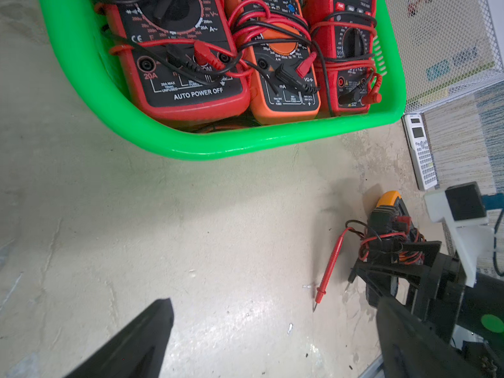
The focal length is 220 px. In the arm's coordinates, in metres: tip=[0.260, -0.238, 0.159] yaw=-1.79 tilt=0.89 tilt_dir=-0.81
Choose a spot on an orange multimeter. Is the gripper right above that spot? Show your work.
Orange multimeter: pixel (284, 101)
Going straight down, the gripper lands at: (192, 273)
Offset right in the picture ≈ 0.048 m
Offset up in the picture ≈ 0.145 m
Picture right, in the arm's axes = (cos(yaw), sin(yaw)) = (cos(-1.79), sin(-1.79)) = (-0.217, -0.976)
Picture up, in the arm's axes = (-sin(yaw), cos(yaw)) = (0.976, -0.217)
Move = offset right × picture right + offset up × picture up = 0.048 × (-0.217, -0.976) + 0.145 × (0.976, -0.217) = (0.131, -0.078) m
New position = tip + move = (0.260, -0.238) + (0.131, -0.078) = (0.391, -0.316) m
Length of the move = √(0.131² + (-0.078)²) = 0.152 m
Lined up (within 0.02 m)? 0.152 ≥ 0.02, so no
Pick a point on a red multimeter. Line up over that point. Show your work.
Red multimeter: pixel (180, 102)
Going straight down, the gripper lands at: (192, 273)
Offset right in the picture ≈ -0.037 m
Offset up in the picture ≈ 0.117 m
Picture right, in the arm's axes = (cos(yaw), sin(yaw)) = (cos(-1.79), sin(-1.79)) = (-0.217, -0.976)
Picture up, in the arm's axes = (-sin(yaw), cos(yaw)) = (0.976, -0.217)
Move = offset right × picture right + offset up × picture up = -0.037 × (-0.217, -0.976) + 0.117 × (0.976, -0.217) = (0.122, 0.011) m
New position = tip + move = (0.260, -0.238) + (0.122, 0.011) = (0.382, -0.227) m
Length of the move = √(0.122² + 0.011²) = 0.122 m
Already lined up (within 0.02 m)? 0.122 ≥ 0.02, so no
